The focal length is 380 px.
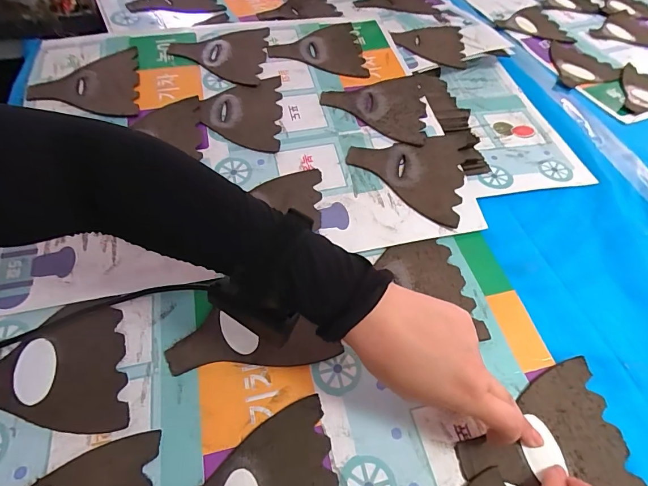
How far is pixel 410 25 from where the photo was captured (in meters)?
0.574

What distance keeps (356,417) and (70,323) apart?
0.245 metres

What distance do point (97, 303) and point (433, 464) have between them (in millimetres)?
297

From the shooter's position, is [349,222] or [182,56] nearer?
[349,222]

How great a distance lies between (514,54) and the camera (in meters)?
0.564

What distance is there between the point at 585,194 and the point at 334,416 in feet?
1.224

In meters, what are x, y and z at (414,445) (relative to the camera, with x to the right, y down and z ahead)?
(0.067, 0.149, 0.280)

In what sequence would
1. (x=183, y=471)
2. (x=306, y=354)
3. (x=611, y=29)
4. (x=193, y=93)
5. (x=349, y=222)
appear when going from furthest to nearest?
(x=611, y=29) > (x=193, y=93) > (x=349, y=222) > (x=306, y=354) > (x=183, y=471)

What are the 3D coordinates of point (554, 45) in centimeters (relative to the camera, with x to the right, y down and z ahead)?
(37.5, -32.3, 62.2)

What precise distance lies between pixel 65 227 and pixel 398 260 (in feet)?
0.891

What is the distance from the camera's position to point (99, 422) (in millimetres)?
277

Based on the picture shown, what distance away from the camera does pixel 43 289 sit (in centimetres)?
33.3

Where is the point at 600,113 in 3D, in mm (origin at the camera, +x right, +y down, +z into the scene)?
(377, -178, 521)

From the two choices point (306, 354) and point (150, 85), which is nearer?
point (306, 354)

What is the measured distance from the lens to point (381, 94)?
468 millimetres

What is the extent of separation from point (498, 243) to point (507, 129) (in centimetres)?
19.4

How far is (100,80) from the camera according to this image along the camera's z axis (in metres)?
0.459

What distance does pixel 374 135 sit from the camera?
0.435m

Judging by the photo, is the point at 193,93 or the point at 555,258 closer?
the point at 555,258

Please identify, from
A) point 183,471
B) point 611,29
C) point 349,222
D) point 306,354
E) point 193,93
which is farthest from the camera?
point 611,29

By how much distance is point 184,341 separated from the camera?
31.6 centimetres

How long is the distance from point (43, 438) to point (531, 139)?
577 mm

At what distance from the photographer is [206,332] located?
321 mm
